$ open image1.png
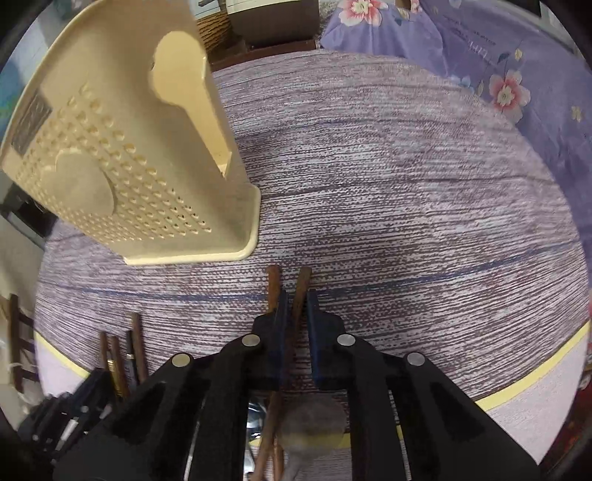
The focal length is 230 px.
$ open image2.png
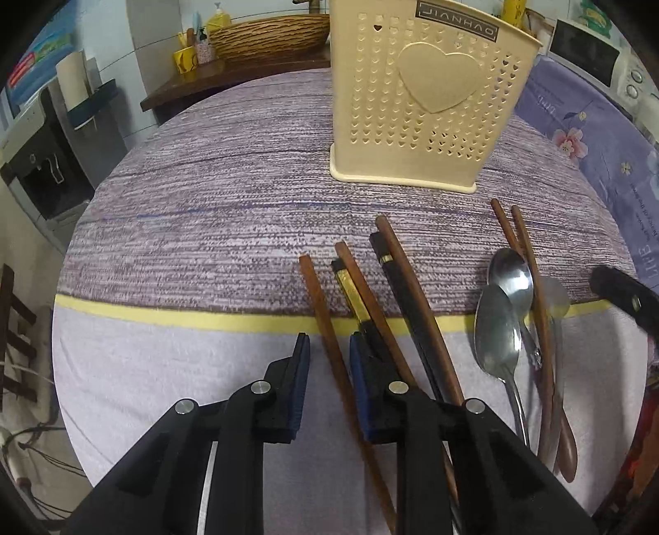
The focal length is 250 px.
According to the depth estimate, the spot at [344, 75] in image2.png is 4.6 inches from the camera.
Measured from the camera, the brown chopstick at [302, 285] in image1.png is 4.9 inches away.
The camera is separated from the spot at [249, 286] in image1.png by 5.4 inches.
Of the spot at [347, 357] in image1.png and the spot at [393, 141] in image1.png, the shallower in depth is the spot at [347, 357] in image1.png.
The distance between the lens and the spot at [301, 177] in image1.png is 6.7 inches.
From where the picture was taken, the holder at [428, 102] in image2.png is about 5.0 inches away.
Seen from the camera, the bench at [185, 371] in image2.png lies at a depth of 4.7 inches.
